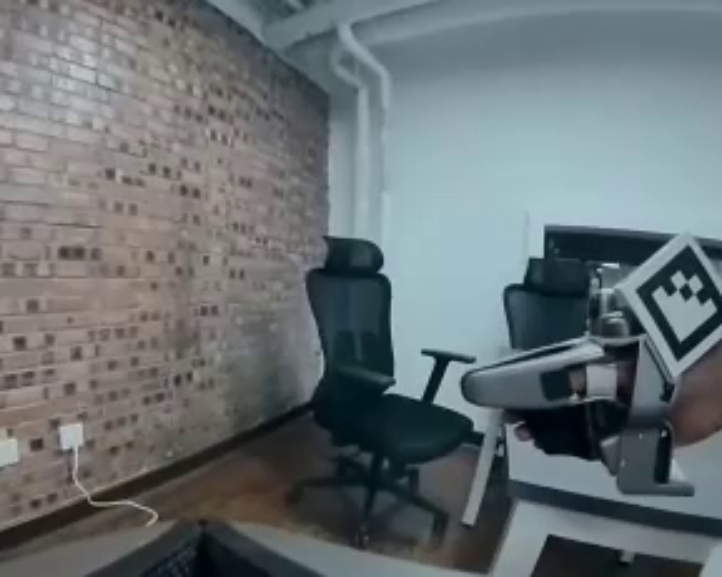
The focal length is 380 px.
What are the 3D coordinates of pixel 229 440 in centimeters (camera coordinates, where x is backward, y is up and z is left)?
(-185.8, -82.8, 66.7)

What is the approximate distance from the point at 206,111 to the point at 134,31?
1.618 ft

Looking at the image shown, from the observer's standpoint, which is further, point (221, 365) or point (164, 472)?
point (221, 365)

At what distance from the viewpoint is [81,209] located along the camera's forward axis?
1039 millimetres

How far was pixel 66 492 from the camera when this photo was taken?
0.946m

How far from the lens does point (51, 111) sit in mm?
910

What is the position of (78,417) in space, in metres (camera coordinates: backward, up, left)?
(-1.018, -0.459, 0.964)

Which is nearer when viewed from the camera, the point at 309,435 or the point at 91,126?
the point at 91,126

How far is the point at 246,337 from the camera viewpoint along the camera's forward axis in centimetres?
196.9

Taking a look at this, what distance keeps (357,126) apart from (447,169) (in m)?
0.628

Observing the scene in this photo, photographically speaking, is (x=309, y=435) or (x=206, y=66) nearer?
(x=206, y=66)

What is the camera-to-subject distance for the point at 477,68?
243.8 cm

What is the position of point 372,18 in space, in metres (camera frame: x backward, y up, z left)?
(-2.126, 1.571, -0.177)

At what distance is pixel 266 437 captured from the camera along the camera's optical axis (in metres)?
2.149

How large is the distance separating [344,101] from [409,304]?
154.9cm

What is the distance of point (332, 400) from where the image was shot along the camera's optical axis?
4.958 feet

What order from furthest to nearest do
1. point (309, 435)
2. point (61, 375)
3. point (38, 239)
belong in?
point (309, 435), point (61, 375), point (38, 239)

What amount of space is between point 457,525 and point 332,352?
36.40 inches

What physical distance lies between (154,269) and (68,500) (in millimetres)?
994

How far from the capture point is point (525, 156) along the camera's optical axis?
2.365 meters

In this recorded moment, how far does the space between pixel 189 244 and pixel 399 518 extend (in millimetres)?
1509

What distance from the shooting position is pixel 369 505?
1.418 metres

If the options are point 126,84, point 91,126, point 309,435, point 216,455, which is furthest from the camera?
point 309,435
